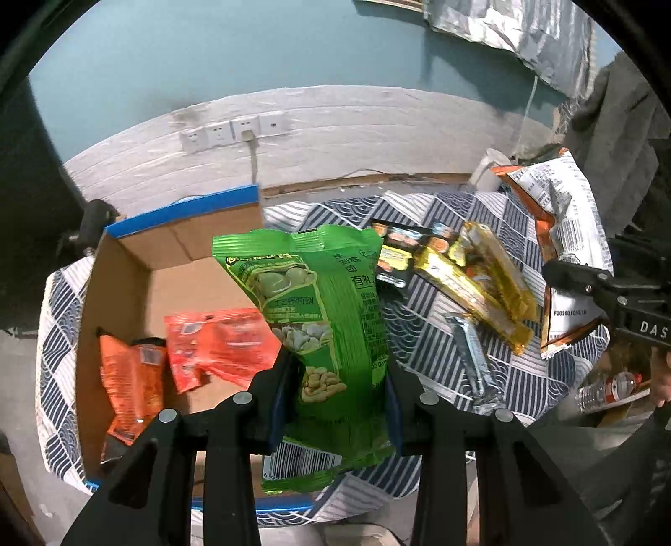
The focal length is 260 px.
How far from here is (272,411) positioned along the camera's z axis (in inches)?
2.92

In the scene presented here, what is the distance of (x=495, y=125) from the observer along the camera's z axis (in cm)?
78.2

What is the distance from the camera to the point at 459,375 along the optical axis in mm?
289

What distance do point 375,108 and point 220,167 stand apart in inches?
22.07

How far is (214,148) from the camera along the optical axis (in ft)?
2.27

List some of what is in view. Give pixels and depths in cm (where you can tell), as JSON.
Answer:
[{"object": "dark packet", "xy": [394, 256], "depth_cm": 30.8}, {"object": "white bag", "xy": [562, 252]}, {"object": "open cardboard box", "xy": [126, 269], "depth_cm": 27.8}, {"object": "bottle", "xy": [608, 387]}, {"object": "silver bar", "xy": [474, 361], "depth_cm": 27.7}, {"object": "green nut bag", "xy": [319, 319], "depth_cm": 9.4}]

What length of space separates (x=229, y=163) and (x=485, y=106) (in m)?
0.99

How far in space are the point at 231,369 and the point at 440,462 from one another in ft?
0.78

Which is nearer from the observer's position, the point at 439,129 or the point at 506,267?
the point at 506,267

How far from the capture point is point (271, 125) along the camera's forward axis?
681 millimetres

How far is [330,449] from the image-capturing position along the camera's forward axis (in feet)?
0.31

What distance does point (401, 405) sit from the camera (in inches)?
3.06

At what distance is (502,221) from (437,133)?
59.0 centimetres

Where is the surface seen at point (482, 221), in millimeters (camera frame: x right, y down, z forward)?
(286, -118, 425)

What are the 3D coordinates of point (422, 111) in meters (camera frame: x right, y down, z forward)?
(0.313, -0.606, 0.723)

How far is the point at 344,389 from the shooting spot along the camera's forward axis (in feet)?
0.31

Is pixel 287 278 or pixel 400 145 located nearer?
pixel 287 278

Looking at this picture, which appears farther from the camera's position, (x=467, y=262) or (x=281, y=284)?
(x=467, y=262)
